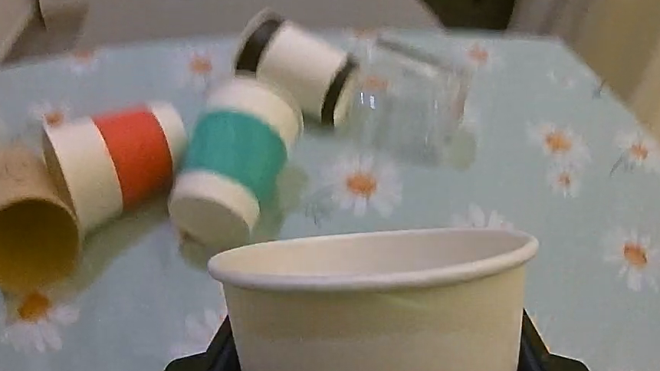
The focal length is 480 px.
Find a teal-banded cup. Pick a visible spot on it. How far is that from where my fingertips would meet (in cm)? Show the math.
Where the fingertips would meet: at (379, 320), depth ≈ 13.1 cm
Teal-banded cup: at (247, 128), depth ≈ 27.8 cm
Forward = object depth − fingertip depth = 27.8 − 13.1 = 14.7 cm
Right of the fingertips ≈ -8.0 cm
Down from the fingertips ≈ -7.6 cm
Total distance = √(forward² + right² + down²) = √(14.7² + (-8.0)² + (-7.6)²) = 18.4 cm
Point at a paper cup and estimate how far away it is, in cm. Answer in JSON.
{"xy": [31, 234], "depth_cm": 23.8}
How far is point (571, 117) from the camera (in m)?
0.465
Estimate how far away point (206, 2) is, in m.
0.604
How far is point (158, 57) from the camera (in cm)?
42.2
